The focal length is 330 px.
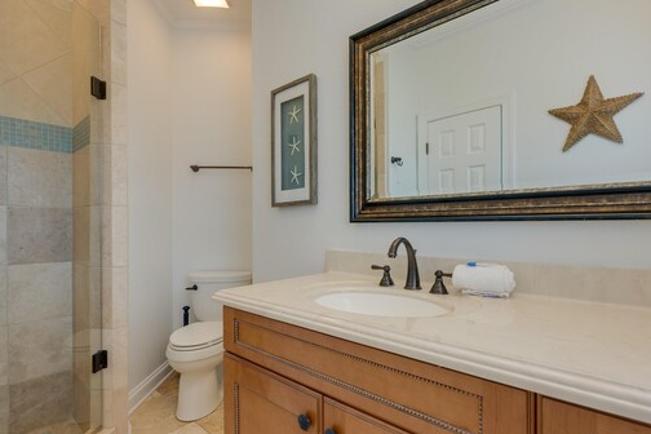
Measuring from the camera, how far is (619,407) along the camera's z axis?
1.20 feet

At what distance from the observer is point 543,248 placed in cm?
88

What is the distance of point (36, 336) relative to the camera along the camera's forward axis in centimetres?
168

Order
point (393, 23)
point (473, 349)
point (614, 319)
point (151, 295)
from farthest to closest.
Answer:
point (151, 295) > point (393, 23) > point (614, 319) > point (473, 349)

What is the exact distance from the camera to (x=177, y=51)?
2697 mm

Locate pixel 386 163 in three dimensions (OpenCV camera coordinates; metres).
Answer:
(0.24, -0.20, 1.28)

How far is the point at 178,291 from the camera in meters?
2.59

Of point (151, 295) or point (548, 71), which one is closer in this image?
point (548, 71)

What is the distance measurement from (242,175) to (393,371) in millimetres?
2307

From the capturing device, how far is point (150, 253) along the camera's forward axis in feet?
7.52

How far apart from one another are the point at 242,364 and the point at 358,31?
1.32 metres

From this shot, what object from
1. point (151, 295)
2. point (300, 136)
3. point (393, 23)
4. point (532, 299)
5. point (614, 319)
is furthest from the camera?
point (151, 295)

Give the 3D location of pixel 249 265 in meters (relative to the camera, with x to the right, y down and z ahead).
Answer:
(-0.58, 0.39, 2.65)

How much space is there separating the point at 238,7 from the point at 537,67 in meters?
2.27

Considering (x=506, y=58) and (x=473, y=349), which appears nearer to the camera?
(x=473, y=349)

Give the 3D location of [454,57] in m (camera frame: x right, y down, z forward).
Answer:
(0.43, -0.52, 1.10)

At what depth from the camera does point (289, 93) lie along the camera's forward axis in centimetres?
166

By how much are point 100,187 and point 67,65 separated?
650 mm

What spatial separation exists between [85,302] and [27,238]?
397 millimetres

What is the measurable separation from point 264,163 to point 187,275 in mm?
1264

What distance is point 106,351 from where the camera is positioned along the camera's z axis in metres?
1.70

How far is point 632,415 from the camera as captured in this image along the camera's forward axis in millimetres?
357

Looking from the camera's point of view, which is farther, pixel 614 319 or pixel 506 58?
pixel 506 58
